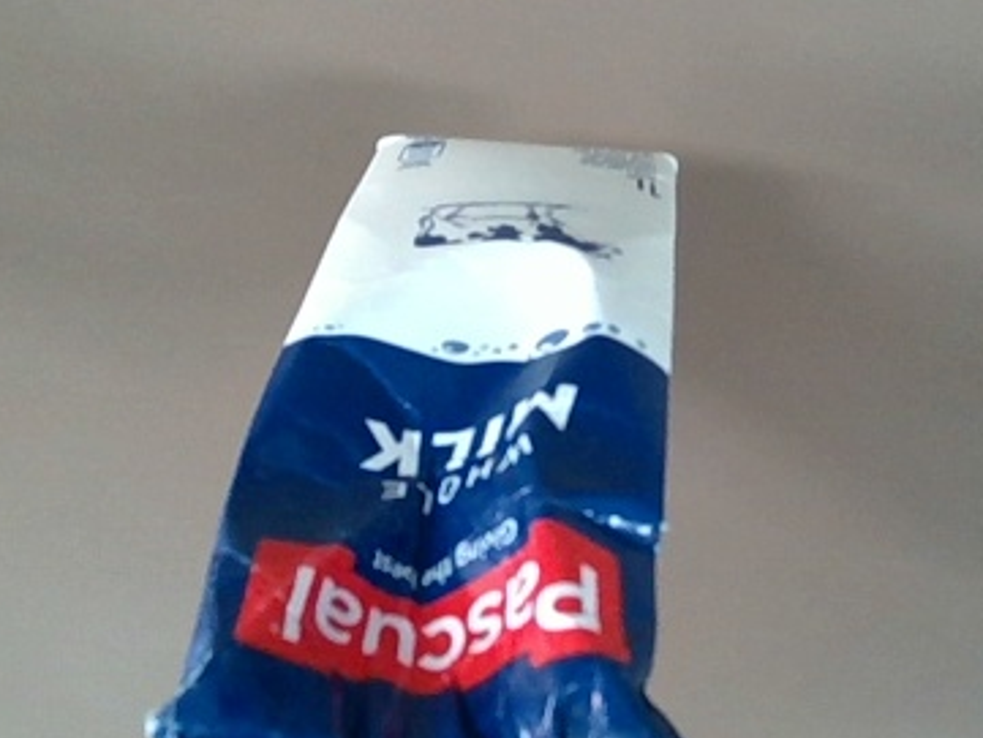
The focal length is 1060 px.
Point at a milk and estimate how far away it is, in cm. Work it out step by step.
Location: (458, 575)
Opposite edges: (202, 600), (654, 600)
Size in the image = 654 − 202 = 452 px
True size ≈ 5.5 cm
Depth = focal length × true size ÷ size in the image = 1060 × 5.5 ÷ 452 = 12.9 cm
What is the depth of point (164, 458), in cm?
47.0
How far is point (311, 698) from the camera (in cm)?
11.9
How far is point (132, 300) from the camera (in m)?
0.433
